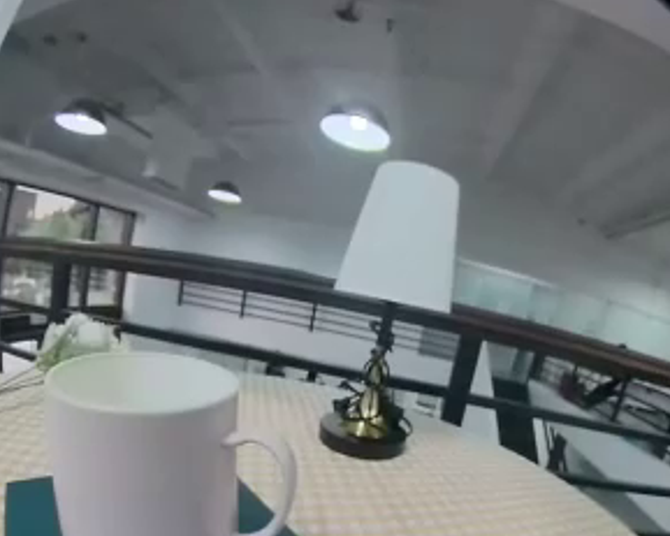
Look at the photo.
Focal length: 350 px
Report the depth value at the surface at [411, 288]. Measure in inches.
15.8 in.
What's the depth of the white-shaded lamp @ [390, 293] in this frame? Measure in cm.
40.0 cm.
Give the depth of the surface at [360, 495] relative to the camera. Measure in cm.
31.1 cm.
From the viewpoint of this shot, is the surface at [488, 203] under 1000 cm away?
Yes.
